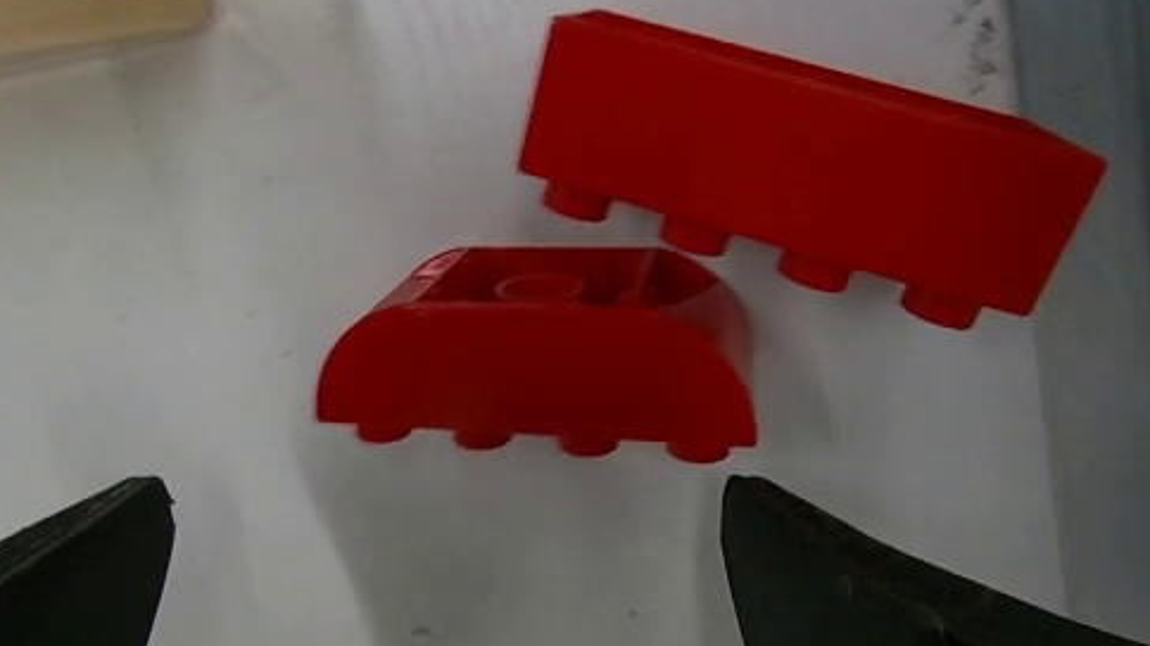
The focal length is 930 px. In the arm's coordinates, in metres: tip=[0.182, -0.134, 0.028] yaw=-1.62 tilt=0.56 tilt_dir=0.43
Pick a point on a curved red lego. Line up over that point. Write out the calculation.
Curved red lego: at (597, 350)
Spot straight below the gripper: (475, 444)
Gap right in the image ≈ 0.026 m
Gap up in the image ≈ 0.031 m
Image right, in the arm's axes = (cos(yaw), sin(yaw)) = (cos(-1.62), sin(-1.62)) = (-0.049, -0.999)
Image up, in the arm's axes = (-sin(yaw), cos(yaw)) = (0.999, -0.049)
Move = gap right × image right + gap up × image up = 0.026 × (-0.049, -0.999) + 0.031 × (0.999, -0.049) = (0.030, -0.027) m
Target = tip + move = (0.182, -0.134) + (0.030, -0.027) = (0.212, -0.161) m
Length of the move = √(0.030² + (-0.027)²) = 0.040 m
Lined up before the move (within 0.02 m)? 0.040 ≥ 0.02, so no
